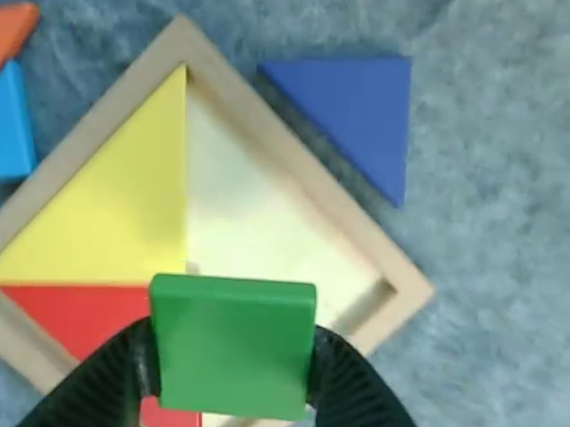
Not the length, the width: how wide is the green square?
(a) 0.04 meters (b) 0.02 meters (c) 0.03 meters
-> (a) 0.04 meters
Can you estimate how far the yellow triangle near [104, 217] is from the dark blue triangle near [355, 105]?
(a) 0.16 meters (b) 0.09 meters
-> (b) 0.09 meters
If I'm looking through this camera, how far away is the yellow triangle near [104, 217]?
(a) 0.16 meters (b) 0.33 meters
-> (a) 0.16 meters
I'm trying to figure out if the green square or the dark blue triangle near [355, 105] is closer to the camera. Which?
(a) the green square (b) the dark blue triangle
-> (a) the green square
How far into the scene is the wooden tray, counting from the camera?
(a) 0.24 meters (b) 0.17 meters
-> (b) 0.17 meters
